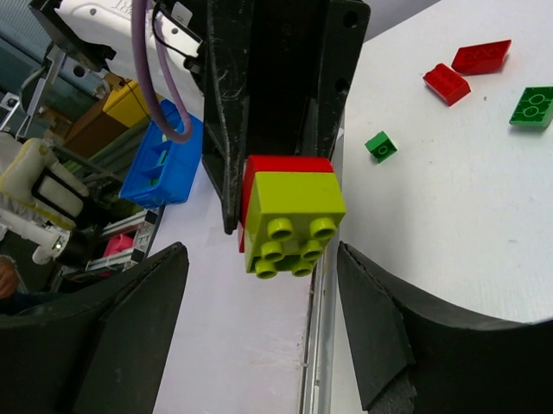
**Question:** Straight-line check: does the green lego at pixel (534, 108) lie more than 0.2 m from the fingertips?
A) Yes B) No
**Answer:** A

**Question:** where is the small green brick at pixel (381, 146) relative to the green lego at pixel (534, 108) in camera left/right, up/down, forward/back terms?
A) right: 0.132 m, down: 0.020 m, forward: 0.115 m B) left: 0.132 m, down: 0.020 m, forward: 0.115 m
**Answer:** B

